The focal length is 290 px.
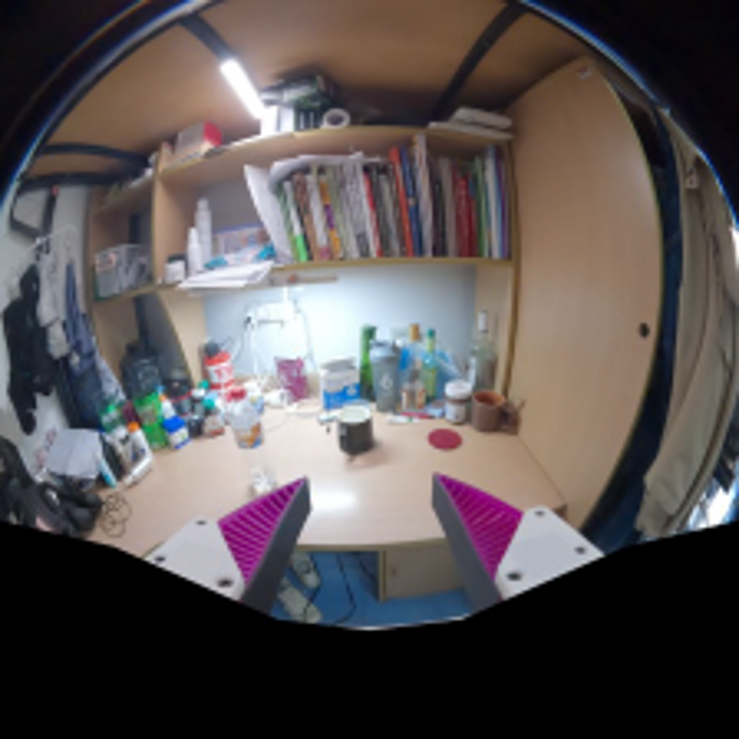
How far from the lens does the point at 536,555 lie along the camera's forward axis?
0.062m

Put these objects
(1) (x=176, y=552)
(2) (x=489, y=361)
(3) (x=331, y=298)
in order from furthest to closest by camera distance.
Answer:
(3) (x=331, y=298) → (2) (x=489, y=361) → (1) (x=176, y=552)

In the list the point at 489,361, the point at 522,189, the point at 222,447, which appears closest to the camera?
the point at 522,189

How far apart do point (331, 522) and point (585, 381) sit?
0.592 meters

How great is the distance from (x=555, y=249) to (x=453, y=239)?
0.272 meters

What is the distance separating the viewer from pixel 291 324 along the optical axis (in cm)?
108.6

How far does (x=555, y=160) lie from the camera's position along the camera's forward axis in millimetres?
390

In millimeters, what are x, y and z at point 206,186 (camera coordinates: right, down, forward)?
(-585, -643, 735)

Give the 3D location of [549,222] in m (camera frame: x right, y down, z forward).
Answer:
(0.406, -0.332, 0.499)

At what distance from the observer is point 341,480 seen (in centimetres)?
64.9

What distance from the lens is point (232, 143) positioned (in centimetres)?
51.0

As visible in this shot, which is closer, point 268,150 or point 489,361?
point 268,150

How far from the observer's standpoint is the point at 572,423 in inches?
19.90

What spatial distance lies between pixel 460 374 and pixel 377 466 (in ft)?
1.423

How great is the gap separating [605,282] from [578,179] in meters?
0.217

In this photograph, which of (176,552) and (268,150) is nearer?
(176,552)

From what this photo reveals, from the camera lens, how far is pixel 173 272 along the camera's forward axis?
646 millimetres

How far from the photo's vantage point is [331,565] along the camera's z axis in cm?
115.4

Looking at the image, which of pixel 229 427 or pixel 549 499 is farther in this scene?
pixel 229 427

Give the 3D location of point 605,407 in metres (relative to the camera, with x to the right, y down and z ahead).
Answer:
(0.435, 0.074, 0.396)

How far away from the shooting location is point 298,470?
677 millimetres

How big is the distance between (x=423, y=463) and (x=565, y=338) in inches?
18.05

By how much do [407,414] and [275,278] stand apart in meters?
0.573
